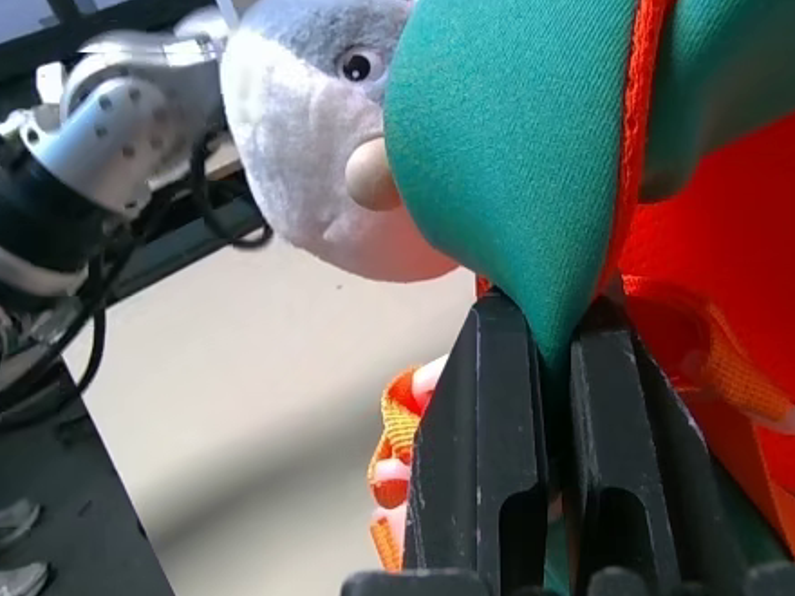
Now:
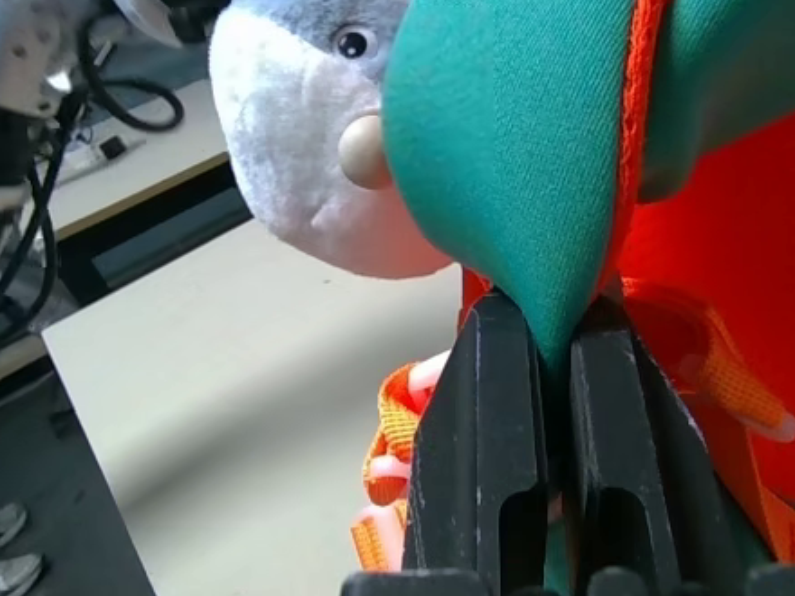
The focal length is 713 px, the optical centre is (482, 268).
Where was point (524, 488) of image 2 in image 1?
on the gripper
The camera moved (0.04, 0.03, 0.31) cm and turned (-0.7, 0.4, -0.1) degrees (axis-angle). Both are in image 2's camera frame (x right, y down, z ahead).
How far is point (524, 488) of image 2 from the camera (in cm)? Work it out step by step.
In image 1: it moves with the camera, so can't triangulate
Depth ≈ 8.2 cm
